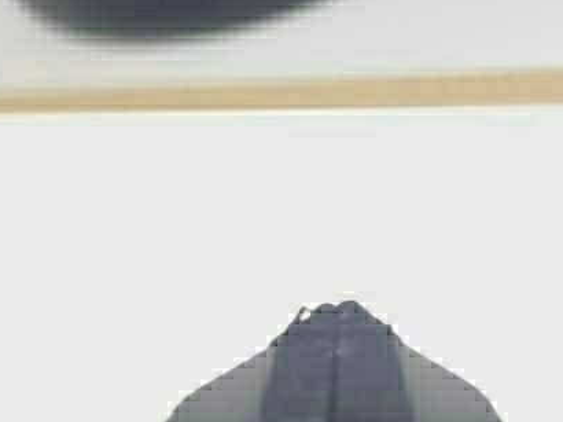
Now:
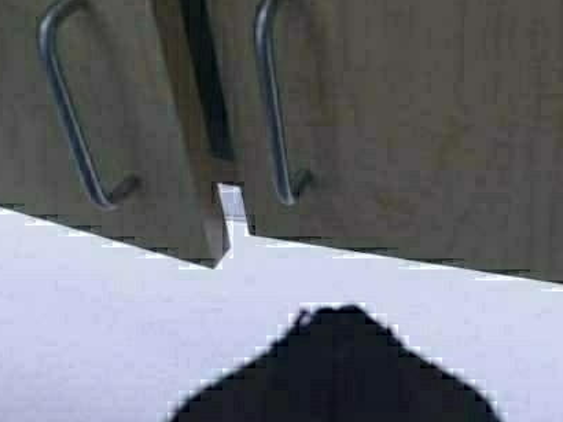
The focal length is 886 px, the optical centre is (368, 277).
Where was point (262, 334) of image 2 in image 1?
[222, 283]
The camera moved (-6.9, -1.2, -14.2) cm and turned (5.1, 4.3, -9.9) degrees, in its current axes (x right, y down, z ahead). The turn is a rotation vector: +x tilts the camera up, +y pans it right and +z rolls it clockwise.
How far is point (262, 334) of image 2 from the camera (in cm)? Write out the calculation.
Same point in image 1: (222, 283)
Lens distortion: small
Corrected for the turn = (222, 283) rotated by (-5.1, -4.3, 9.9) degrees = (147, 331)
Shift in x = 147 − 262 = -115 px
Pixels from centre = 147 − 368 = -221 px
Depth = (focal length × move right − pixels from centre × move ahead) / shift = (886 × (-6.9) − (-221) × (-14.2)) / (-115) = (-6113.4 − 3138.2) / (-115) = -9251.6 / (-115) = 80.4 cm
